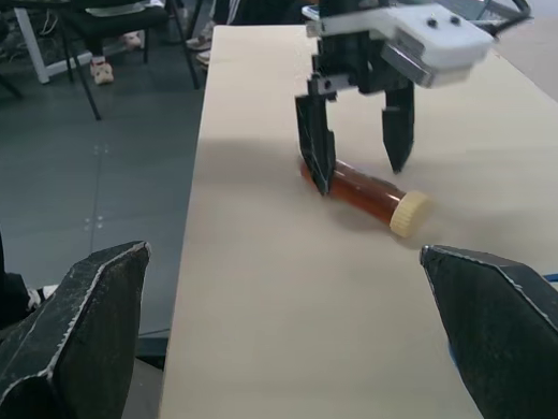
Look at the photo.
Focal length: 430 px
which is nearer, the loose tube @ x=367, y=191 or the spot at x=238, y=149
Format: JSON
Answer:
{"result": "loose tube @ x=367, y=191"}
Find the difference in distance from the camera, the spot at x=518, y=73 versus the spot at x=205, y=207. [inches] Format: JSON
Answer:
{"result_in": 8}
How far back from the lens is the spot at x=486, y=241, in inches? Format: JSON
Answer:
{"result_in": 12}
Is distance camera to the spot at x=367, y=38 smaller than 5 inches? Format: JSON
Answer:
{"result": false}
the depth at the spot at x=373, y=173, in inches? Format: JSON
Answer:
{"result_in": 14}
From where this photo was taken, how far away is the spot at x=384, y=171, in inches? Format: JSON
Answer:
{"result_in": 14}
